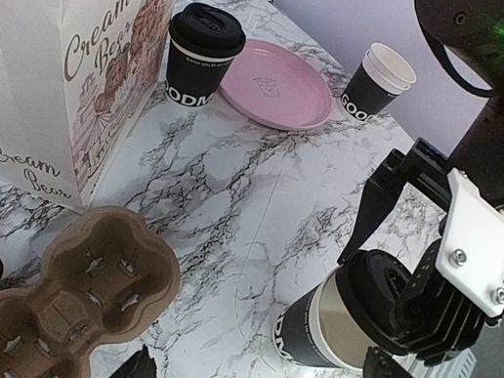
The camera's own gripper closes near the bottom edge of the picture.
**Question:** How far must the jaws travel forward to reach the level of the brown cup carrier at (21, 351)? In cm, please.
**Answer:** ~7.4 centimetres

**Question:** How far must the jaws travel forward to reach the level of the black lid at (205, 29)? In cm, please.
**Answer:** ~30.0 centimetres

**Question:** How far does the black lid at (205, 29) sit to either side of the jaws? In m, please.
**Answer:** 0.056 metres to the left

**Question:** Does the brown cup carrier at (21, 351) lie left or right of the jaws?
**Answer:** left

